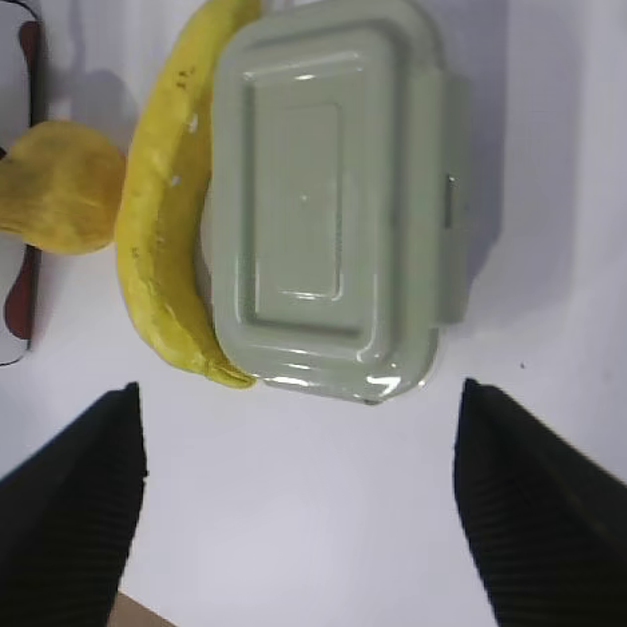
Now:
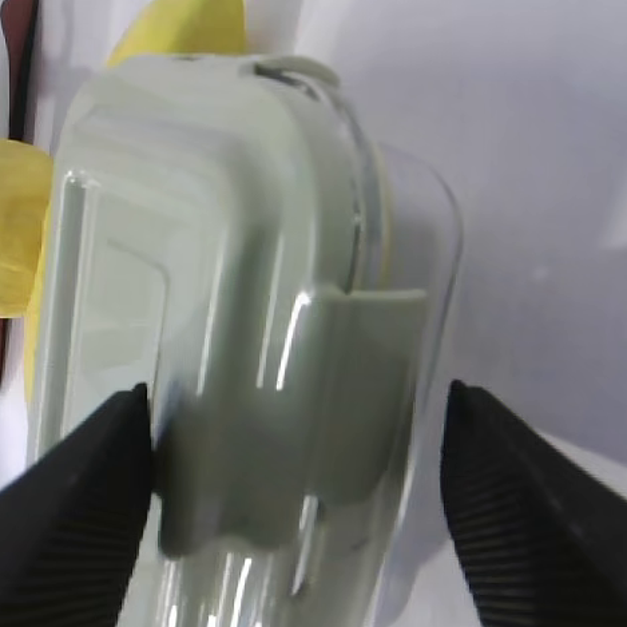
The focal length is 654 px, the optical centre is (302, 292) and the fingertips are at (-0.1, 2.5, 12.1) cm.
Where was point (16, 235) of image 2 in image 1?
[94, 179]
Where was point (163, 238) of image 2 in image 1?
[330, 88]
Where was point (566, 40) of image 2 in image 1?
out of view
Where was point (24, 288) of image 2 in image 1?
[97, 220]
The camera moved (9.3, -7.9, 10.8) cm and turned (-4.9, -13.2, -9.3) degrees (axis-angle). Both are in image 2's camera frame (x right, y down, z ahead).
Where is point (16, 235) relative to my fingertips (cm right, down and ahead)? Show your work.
In image 1: (94, 179)
Lens distortion: small
With the camera's turn undone = (94, 179) rotated by (4.9, 13.2, 9.3) degrees = (273, 107)
Parallax in x = 273 - 16 = 257 px
Pixels from centre = 273 - 302 = -29 px
Depth = (focal length × move right - pixels from centre × move ahead) / parallax = (654 × 9.3 - (-29) × 10.8) / 257 = (6082.2 - (-313.2)) / 257 = 6395.4 / 257 = 24.9 cm
Right of the camera = (x - centre x) × depth / focal length = (16 - 302) × 24.9 / 654 = -10.9 cm
Down from the camera = (y - centre y) × depth / focal length = (235 - 292) × 24.9 / 654 = -2.2 cm
From the fingertips = (right, down, depth) - fingertips = (-10.9, -2.2, 24.9) - (-0.1, 2.5, 12.1) = (-10.8, -4.7, 12.8) cm
Is that point where the fingertips would close? no
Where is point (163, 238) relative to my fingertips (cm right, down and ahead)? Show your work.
In image 1: (330, 88)
Lens distortion: small
With the camera's turn undone = (330, 88) rotated by (4.9, 13.2, 9.3) degrees = (529, 35)
Parallax in x = 529 - 163 = 366 px
Pixels from centre = 529 - 302 = 227 px
Depth = (focal length × move right - pixels from centre × move ahead) / parallax = (654 × 9.3 - 227 × 10.8) / 366 = (6082.2 - 2451.6) / 366 = 3630.6 / 366 = 9.9 cm
Right of the camera = (x - centre x) × depth / focal length = (163 - 302) × 9.9 / 654 = -2.1 cm
Down from the camera = (y - centre y) × depth / focal length = (238 - 292) × 9.9 / 654 = -0.8 cm
From the fingertips = (right, down, depth) - fingertips = (-2.1, -0.8, 9.9) - (-0.1, 2.5, 12.1) = (-2.0, -3.3, -2.2) cm
Is that point where the fingertips would close? no
